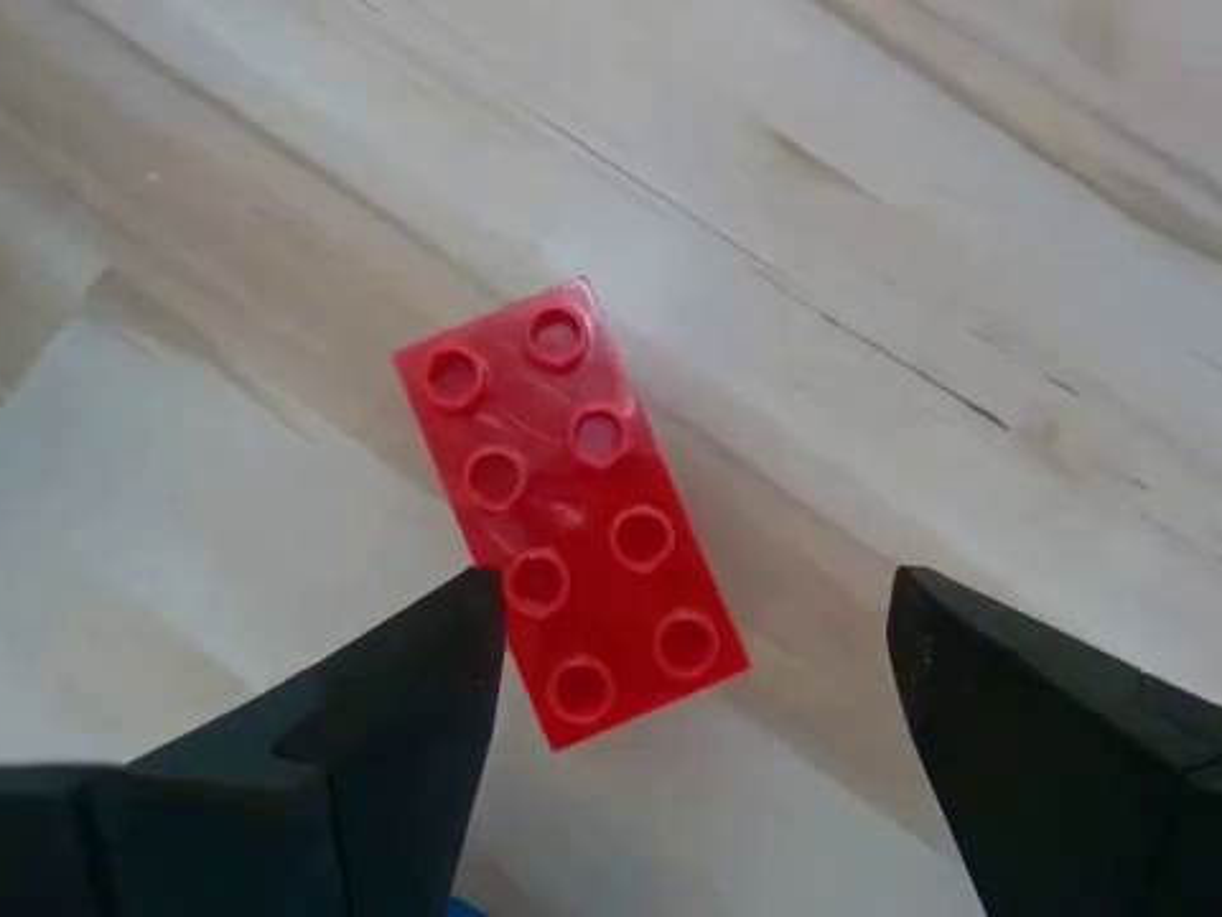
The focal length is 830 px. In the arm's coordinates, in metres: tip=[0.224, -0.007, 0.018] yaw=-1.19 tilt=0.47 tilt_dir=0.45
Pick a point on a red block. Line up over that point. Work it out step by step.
Red block: pixel (625, 640)
Where the gripper would land: (700, 599)
Error right in the image ≈ -0.011 m
Error up in the image ≈ -0.005 m
Image right, in the arm's axes = (cos(yaw), sin(yaw)) = (cos(-1.19), sin(-1.19)) = (0.372, -0.928)
Image up, in the arm's axes = (-sin(yaw), cos(yaw)) = (0.928, 0.372)
Move = error right × image right + error up × image up = -0.011 × (0.372, -0.928) + (-0.005) × (0.928, 0.372) = (-0.009, 0.008) m
Goal = tip + move = (0.224, -0.007) + (-0.009, 0.008) = (0.215, 0.001) m
Distance to move = √((-0.009)² + 0.008²) = 0.012 m
Already lined up (within 0.02 m)? 0.012 < 0.02, so yes
